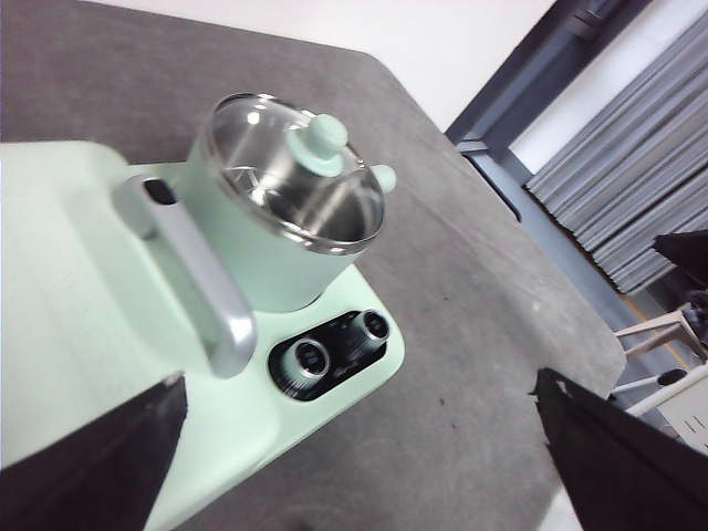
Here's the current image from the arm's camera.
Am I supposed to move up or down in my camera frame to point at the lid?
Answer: up
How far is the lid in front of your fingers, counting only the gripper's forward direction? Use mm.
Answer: approx. 290 millimetres
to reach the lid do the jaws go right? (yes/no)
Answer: no
